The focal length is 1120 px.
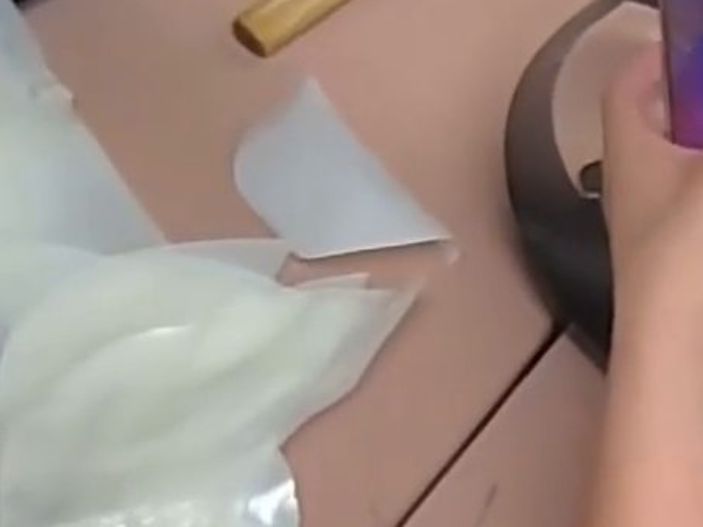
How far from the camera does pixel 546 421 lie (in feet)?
1.565

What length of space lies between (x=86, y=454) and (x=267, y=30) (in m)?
0.241

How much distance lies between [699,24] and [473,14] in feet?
0.610

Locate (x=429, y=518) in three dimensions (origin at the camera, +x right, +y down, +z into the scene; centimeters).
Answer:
(3.2, 9.9, 45.0)

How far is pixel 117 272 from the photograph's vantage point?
52.6 cm

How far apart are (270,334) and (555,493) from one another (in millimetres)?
139

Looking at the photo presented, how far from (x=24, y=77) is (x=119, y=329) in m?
0.145

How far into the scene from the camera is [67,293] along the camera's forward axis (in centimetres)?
51.8

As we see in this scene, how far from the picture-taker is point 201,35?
23.48 inches

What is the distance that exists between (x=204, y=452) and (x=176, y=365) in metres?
0.049

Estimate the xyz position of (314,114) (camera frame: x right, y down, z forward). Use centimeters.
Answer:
(-1.6, -7.3, 55.6)

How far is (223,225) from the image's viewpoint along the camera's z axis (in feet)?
1.797

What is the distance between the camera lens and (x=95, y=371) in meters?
0.498

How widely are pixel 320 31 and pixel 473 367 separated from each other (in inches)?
8.46

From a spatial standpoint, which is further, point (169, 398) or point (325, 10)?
point (325, 10)

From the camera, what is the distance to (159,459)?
46.1 centimetres

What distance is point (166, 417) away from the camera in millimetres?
477

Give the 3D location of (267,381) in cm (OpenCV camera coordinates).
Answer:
(-3.1, 4.7, 48.2)

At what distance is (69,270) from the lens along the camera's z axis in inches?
20.66
